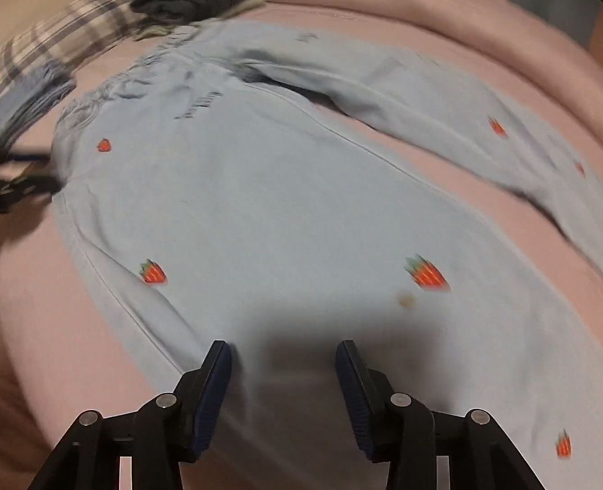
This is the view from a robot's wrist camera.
Tell me the distance from the viewpoint to the light blue pants seen at <252, 202>. In millimeters, please. Number only.
Answer: 161
Distance of the point at <301, 122> from the lens, in millimeters? Number only.
Answer: 197
Is the point at <375, 165> nearer the camera than the point at <282, 361>, or is it the reverse?
Answer: point at <282, 361>
